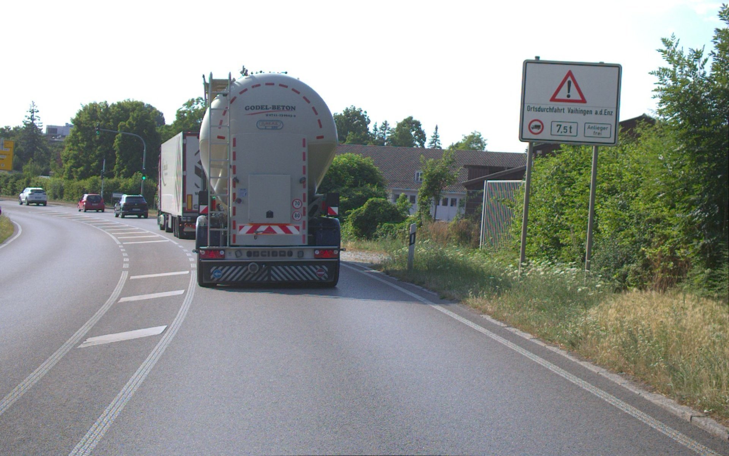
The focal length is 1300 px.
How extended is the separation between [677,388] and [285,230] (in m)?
12.7

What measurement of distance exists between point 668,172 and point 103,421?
1358 centimetres

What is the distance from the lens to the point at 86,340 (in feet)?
46.9

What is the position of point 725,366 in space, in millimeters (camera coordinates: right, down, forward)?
(2835, 1110, 10154)

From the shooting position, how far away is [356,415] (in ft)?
30.8

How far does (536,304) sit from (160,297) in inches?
241

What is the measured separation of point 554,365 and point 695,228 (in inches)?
341

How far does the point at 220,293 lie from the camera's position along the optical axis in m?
21.5

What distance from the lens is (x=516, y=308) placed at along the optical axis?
1751 cm

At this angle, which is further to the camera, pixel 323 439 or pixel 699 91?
pixel 699 91

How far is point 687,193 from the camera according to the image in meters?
20.2

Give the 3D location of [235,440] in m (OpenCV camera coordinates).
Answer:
(-0.81, 1.39, 8.38)

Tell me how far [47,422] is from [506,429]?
3.16m

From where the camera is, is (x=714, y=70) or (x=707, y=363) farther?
(x=714, y=70)

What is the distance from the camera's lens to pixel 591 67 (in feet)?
65.4

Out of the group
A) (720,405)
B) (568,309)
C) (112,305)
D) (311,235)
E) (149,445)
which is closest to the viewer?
(149,445)

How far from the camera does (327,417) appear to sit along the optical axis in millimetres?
9275

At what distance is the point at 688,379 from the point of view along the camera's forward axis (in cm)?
1030

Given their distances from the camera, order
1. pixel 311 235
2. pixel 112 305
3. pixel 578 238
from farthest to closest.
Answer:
pixel 578 238 > pixel 311 235 > pixel 112 305

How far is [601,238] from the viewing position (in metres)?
24.7

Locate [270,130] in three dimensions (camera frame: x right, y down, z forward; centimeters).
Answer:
(-159, -159, 2255)

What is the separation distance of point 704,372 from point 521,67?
10.5 m

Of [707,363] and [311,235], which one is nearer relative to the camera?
[707,363]
